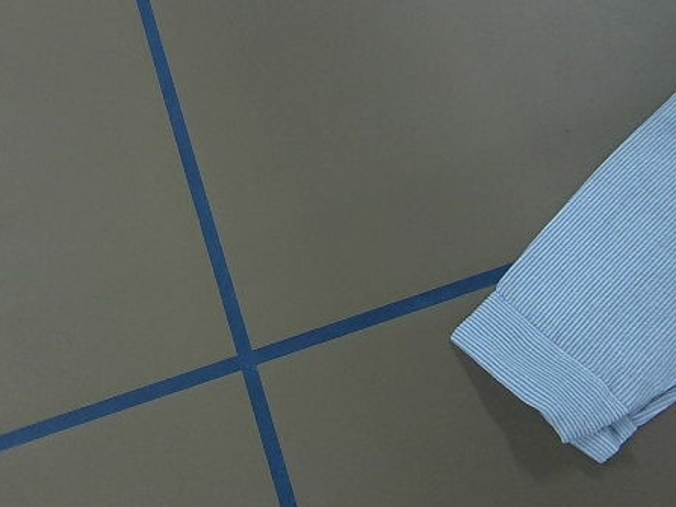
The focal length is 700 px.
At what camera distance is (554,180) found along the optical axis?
485 millimetres

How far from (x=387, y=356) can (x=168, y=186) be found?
19.4cm

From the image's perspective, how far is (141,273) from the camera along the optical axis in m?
0.479

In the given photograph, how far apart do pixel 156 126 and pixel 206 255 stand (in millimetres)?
108

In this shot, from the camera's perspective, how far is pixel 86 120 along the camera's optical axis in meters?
0.513

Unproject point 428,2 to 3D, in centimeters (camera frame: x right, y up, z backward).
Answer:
(6.9, 19.0, -52.8)

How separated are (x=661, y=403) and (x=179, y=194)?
34.1cm

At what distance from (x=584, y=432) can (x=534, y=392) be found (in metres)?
0.035

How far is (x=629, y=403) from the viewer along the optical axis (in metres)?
0.436

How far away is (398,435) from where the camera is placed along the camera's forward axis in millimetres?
444

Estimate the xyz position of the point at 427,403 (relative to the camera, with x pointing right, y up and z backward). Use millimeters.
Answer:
(56, -94, -448)

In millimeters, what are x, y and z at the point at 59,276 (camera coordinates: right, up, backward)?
(-192, -16, -480)

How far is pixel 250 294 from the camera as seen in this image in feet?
1.548

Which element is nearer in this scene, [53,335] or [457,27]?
[53,335]

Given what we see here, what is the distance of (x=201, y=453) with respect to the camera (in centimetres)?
44.5

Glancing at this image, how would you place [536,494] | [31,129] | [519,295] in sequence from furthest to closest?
[31,129] > [519,295] > [536,494]

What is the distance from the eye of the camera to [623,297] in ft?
1.498

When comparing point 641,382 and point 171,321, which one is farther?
point 171,321

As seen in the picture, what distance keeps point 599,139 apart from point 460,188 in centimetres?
10.3

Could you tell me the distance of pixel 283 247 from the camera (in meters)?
0.480

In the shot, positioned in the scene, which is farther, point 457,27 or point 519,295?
point 457,27

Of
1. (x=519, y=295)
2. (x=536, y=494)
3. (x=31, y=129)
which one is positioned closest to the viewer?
(x=536, y=494)

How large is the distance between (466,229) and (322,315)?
0.113m
